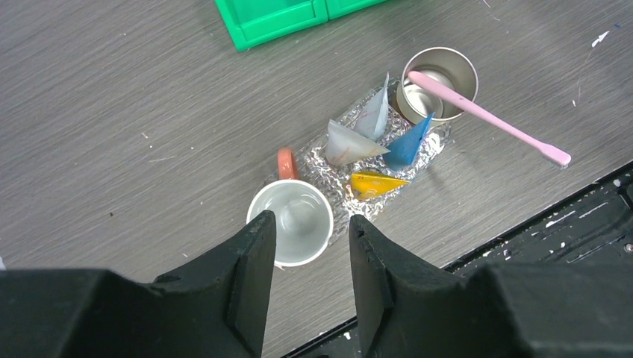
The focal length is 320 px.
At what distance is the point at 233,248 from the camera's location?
3.86 inches

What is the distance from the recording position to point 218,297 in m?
0.063

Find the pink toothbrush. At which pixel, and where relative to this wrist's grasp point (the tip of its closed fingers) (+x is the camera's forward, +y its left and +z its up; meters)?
(485, 114), offset (0.152, -0.162, 0.081)

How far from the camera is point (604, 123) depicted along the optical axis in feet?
1.313

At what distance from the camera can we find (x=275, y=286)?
40.2 cm

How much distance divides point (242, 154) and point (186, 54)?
0.157m

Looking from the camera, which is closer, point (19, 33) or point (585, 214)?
point (585, 214)

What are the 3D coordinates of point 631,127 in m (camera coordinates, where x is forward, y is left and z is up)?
(0.398, -0.393, 0.066)

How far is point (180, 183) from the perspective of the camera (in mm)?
417

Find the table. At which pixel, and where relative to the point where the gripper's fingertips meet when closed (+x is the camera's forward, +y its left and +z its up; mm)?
(113, 111), offset (278, 269, 111)

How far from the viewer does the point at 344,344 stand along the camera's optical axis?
393mm

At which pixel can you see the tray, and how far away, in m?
[439,140], 0.401 m

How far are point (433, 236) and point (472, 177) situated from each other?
0.088 meters

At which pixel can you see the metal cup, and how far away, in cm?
[466,71], 33.5 cm

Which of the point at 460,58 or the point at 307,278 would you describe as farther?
the point at 307,278

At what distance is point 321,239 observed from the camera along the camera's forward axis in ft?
1.014

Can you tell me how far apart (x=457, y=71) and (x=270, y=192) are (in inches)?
9.41

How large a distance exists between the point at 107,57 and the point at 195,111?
0.485 feet

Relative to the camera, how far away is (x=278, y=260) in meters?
0.299

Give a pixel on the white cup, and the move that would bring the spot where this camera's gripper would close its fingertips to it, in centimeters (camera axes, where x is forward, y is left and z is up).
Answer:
[295,202], offset (24.0, 2.3, -0.8)

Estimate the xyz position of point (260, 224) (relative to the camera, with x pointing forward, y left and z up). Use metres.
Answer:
(0.126, 0.022, -0.017)

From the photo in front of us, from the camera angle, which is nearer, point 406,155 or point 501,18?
point 406,155
